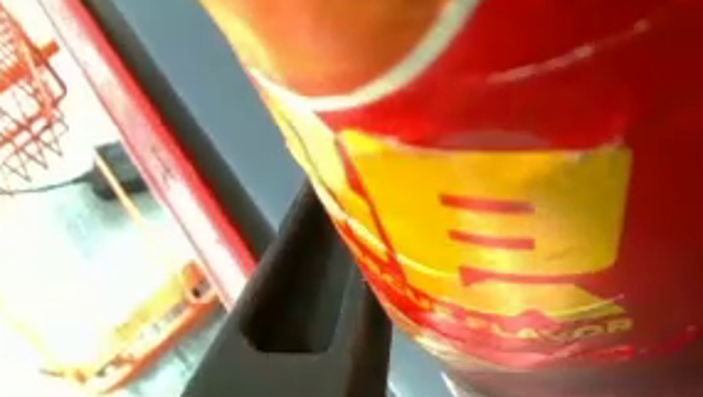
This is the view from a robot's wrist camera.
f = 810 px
How distant is the spot at pixel (144, 141) from the spot at pixel (70, 262) in centimeters? Round it.
It's about 110cm.
In this picture, how far from the camera is the spot at pixel (215, 119) in centimeters? Round it.
It's 29cm away.
How far does the camera sit from the spot at pixel (218, 87) in centimeters? Round it.
It's about 30cm away.
Compute the depth of the spot at pixel (50, 233) in camera coordinates. Use centimeters. Round it.
137cm, roughly.
Give me the range from the camera to the spot at pixel (144, 141). Use centimeters. Round it.
Roughly 29cm.
is the spot at pixel (181, 45) further away than 60cm from cam
Return a boolean.
false
So which is further, the spot at pixel (70, 262) or the spot at pixel (247, 183)?
the spot at pixel (70, 262)
Length of the straight line joining the spot at pixel (50, 233) and the spot at pixel (215, 119) in centimeters? Round it.
~115cm
